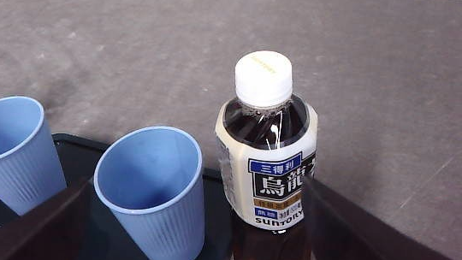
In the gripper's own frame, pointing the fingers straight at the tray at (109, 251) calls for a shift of 7.9 centimetres to the left and 19.0 centimetres down.
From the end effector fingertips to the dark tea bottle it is 10.4 centimetres.
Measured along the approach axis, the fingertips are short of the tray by 17.7 centimetres.
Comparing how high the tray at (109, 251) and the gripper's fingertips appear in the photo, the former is lower.
